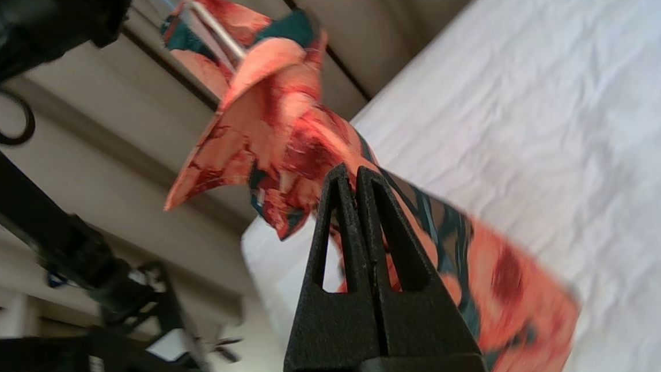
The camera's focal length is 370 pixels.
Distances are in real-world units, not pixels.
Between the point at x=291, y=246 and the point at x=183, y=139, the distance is 57 cm.
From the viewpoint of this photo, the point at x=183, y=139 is 120 cm away.
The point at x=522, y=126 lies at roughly 75 cm from the camera.
